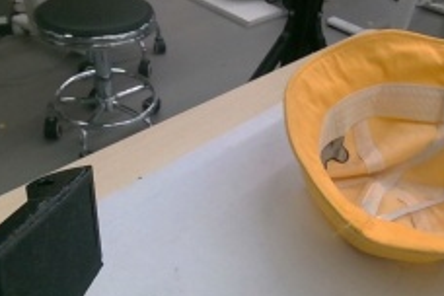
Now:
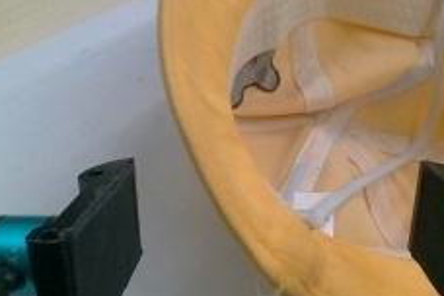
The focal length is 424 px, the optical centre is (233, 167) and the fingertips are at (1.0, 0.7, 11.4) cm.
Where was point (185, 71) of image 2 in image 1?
[299, 141]
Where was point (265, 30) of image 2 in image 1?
[337, 125]
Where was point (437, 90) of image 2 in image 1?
out of view
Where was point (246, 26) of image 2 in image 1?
[325, 123]
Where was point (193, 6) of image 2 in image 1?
[298, 113]
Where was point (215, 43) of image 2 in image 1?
[311, 131]
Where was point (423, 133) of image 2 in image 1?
out of view
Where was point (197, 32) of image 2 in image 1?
[302, 125]
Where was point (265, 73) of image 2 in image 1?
[339, 151]
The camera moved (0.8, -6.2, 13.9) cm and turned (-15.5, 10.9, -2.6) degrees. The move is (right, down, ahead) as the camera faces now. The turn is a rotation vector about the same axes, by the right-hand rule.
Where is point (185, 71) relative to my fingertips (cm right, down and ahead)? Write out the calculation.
In image 1: (299, 141)
Lens distortion: small
Corrected for the turn = (299, 141) rotated by (15.5, -10.9, 2.6) degrees = (223, 23)
Disparity in y = 23 - 71 = -48 px
Pixels from centre = 23 - 167 = -144 px
Depth = (focal length * move down - pixels from centre * move ahead) / disparity = (424 * (-6.2) - (-144) * 13.9) / (-48) = (-2628.8 - (-2001.6)) / (-48) = -627.2 / (-48) = 13.1 cm
Right of the camera = (x - centre x) * depth / focal length = (185 - 233) * 13.1 / 424 = -1.5 cm
Down from the camera = (y - centre y) * depth / focal length = (71 - 167) * 13.1 / 424 = -3.0 cm
From the fingertips = (right, down, depth) - fingertips = (-1.5, -3.0, 13.1) - (1.0, 0.7, 11.4) = (-2.5, -3.7, 1.7) cm
Between the fingers? no
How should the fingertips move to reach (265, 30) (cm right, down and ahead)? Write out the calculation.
In image 1: (337, 125)
Lens distortion: small
Corrected for the turn = (337, 125) rotated by (15.5, -10.9, 2.6) degrees = (262, 9)
Disparity in y = 9 - 30 = -21 px
Pixels from centre = 9 - 167 = -158 px
Depth = (focal length * move down - pixels from centre * move ahead) / disparity = (424 * (-6.2) - (-158) * 13.9) / (-21) = (-2628.8 - (-2196.2)) / (-21) = -432.6 / (-21) = 20.6 cm
Right of the camera = (x - centre x) * depth / focal length = (265 - 233) * 20.6 / 424 = 1.6 cm
Down from the camera = (y - centre y) * depth / focal length = (30 - 167) * 20.6 / 424 = -6.7 cm
From the fingertips = (right, down, depth) - fingertips = (1.6, -6.7, 20.6) - (1.0, 0.7, 11.4) = (0.6, -7.4, 9.2) cm
Between the fingers? no
